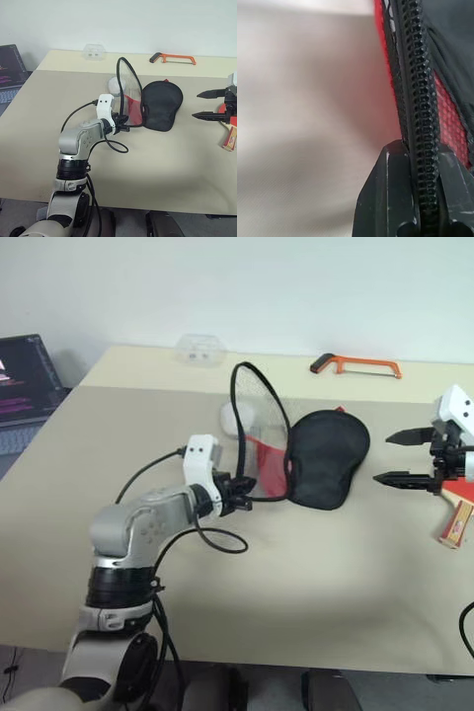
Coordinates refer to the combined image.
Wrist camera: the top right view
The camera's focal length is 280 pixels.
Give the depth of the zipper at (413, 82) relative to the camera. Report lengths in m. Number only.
0.064
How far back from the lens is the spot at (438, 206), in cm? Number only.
6.2
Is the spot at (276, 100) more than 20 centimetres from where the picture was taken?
nope
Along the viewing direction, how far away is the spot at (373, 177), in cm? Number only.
7.0
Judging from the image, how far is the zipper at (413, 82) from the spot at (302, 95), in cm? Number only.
11.9
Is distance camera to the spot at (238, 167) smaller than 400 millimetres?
yep
